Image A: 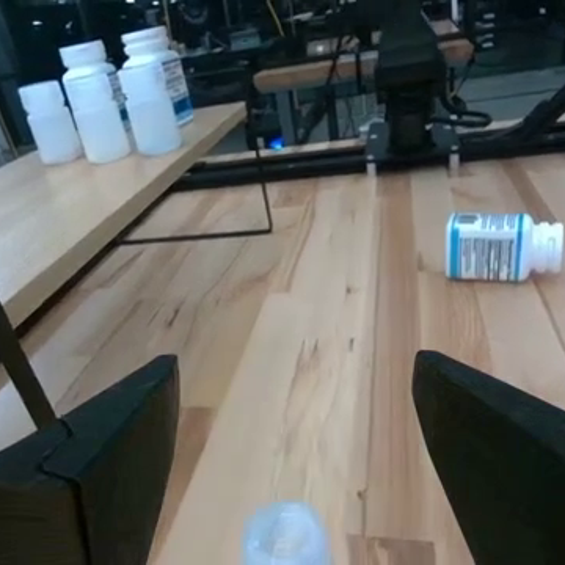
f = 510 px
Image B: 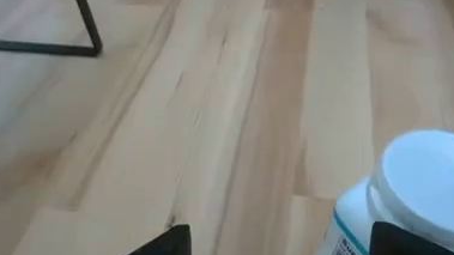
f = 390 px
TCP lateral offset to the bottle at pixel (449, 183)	Right 45 mm.
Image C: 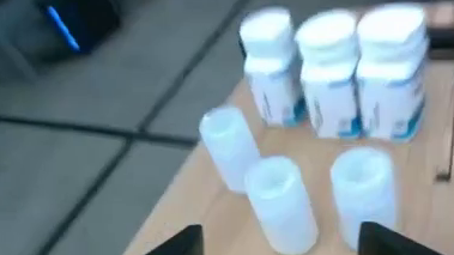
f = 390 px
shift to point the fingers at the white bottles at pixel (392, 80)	Right 83 mm, then up 27 mm.
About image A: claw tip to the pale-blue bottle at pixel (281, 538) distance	106 mm.
